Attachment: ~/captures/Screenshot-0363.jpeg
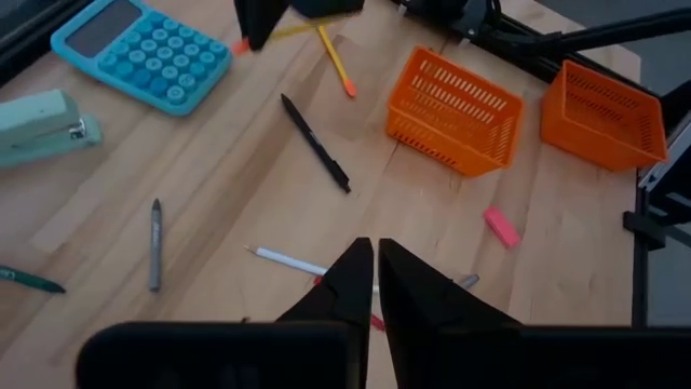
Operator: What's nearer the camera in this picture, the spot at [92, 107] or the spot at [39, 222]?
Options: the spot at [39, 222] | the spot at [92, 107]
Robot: the spot at [39, 222]
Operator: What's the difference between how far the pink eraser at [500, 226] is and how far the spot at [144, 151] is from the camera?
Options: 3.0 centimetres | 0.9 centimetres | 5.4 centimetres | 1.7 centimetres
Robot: 5.4 centimetres
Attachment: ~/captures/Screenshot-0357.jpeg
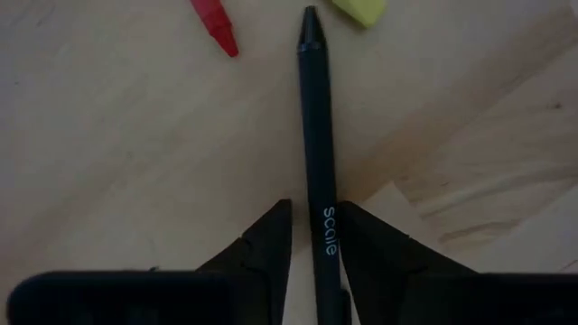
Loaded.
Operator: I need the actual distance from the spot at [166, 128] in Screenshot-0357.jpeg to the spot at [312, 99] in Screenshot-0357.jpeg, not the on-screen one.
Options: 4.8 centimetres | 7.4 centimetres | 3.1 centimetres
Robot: 4.8 centimetres
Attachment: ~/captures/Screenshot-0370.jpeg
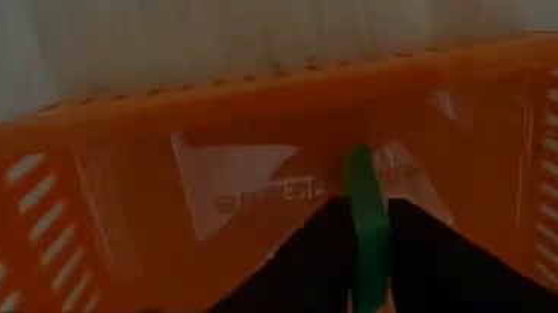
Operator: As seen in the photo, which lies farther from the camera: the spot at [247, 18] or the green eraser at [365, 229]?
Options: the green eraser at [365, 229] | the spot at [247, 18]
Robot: the spot at [247, 18]
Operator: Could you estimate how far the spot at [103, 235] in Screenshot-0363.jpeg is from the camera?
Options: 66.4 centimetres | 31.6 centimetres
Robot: 31.6 centimetres
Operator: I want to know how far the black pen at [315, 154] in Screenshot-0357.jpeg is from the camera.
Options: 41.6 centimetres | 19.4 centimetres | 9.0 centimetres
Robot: 9.0 centimetres
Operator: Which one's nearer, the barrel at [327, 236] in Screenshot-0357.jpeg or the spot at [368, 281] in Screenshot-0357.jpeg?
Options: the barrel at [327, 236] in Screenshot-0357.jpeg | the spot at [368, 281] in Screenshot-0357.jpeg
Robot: the spot at [368, 281] in Screenshot-0357.jpeg
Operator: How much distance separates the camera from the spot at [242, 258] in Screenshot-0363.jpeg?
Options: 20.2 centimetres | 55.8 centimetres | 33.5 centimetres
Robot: 33.5 centimetres
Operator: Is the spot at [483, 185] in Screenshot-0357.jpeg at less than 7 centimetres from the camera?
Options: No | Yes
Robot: No
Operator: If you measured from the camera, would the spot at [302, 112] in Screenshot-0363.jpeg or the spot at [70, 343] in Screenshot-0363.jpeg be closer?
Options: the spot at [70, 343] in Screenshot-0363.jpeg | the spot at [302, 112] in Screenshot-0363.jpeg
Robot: the spot at [70, 343] in Screenshot-0363.jpeg
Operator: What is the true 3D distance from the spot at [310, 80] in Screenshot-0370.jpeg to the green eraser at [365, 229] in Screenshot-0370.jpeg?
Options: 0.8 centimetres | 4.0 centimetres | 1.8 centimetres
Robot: 4.0 centimetres
